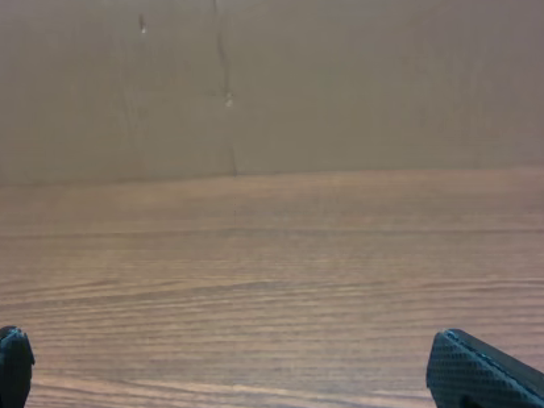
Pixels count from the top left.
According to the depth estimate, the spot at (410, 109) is 58.3 cm from the camera.
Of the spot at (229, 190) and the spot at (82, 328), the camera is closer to the spot at (82, 328).
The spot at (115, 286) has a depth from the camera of 41.7 cm.
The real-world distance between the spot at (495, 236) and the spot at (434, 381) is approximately 40.5 cm.
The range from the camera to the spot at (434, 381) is 10.0 cm.
